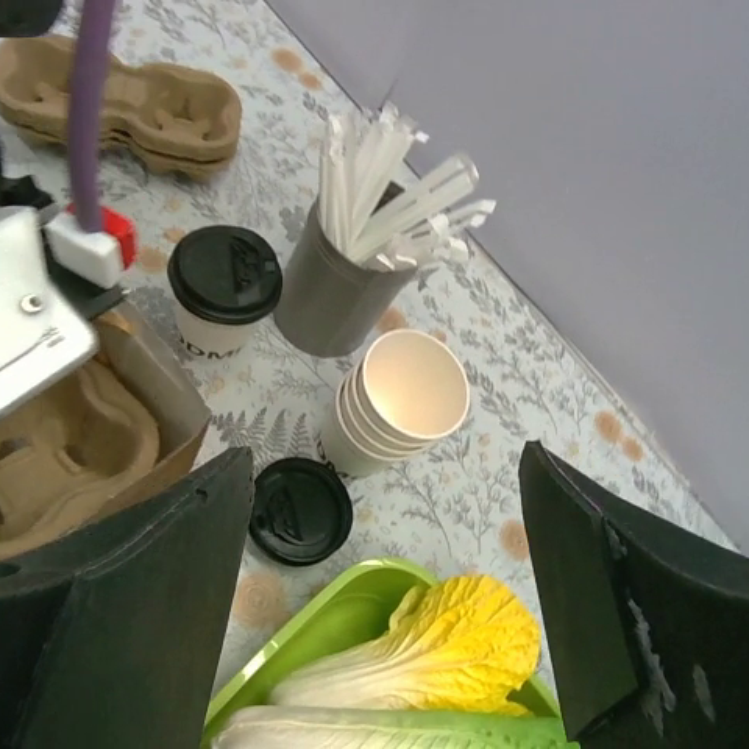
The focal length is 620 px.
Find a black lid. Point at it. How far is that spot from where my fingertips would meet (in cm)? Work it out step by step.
Where the fingertips would meet: pixel (386, 460), depth ≈ 14.9 cm
Black lid: pixel (223, 269), depth ≈ 48.4 cm
Ahead = object depth - fingertip depth = 48.4 - 14.9 = 33.5 cm
Right of the fingertips ≈ -13.2 cm
Down from the fingertips ≈ -10.8 cm
Straight-line distance = √(ahead² + right² + down²) = √(33.5² + (-13.2)² + (-10.8)²) = 37.6 cm
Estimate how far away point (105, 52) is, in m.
0.136
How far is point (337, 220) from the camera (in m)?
0.525
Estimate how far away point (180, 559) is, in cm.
9.9
